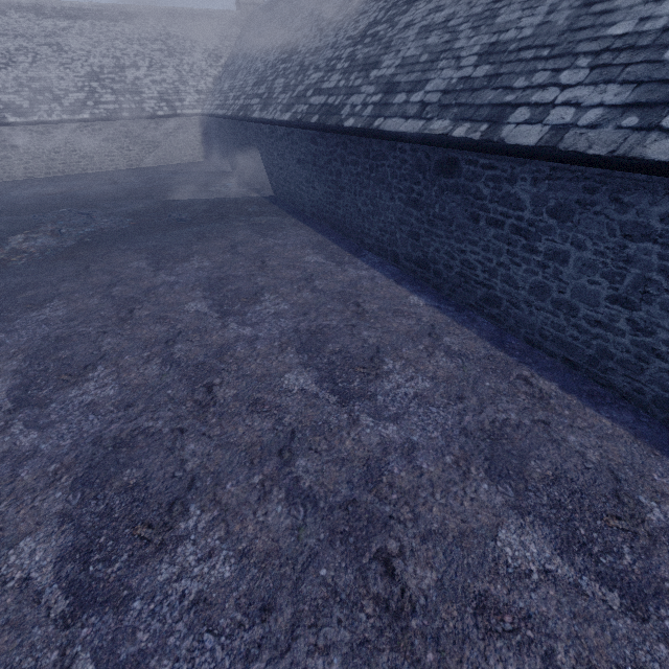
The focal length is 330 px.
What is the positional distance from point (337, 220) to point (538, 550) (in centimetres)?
927

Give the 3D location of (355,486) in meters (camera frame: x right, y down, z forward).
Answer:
(0.24, 1.68, 3.69)

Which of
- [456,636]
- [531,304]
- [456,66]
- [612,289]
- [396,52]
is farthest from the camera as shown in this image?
[396,52]

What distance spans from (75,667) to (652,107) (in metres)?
7.56

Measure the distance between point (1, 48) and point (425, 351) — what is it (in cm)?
3101

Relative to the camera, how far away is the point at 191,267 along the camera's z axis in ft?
28.7

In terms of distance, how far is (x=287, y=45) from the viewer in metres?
15.1

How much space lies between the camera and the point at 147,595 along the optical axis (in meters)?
2.93

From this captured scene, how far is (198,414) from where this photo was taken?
15.1 ft

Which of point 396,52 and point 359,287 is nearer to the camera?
point 359,287

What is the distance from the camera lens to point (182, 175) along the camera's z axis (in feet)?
65.0

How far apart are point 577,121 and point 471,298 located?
9.88ft

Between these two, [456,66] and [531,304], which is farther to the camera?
[456,66]

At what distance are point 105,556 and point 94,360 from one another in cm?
353

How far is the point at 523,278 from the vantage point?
536 centimetres

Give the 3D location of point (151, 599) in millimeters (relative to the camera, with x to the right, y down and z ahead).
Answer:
(-1595, 2304, 2908)

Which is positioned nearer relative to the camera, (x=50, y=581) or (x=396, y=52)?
(x=50, y=581)

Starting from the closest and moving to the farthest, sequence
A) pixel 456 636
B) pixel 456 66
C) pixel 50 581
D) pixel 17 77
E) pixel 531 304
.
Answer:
pixel 456 636, pixel 50 581, pixel 531 304, pixel 456 66, pixel 17 77

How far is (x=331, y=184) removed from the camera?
9.95 metres

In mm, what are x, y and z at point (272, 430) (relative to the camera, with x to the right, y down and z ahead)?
(-810, 1245, 4355)

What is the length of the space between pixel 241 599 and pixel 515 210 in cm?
595

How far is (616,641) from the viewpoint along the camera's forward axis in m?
2.60

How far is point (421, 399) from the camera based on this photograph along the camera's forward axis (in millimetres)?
4703
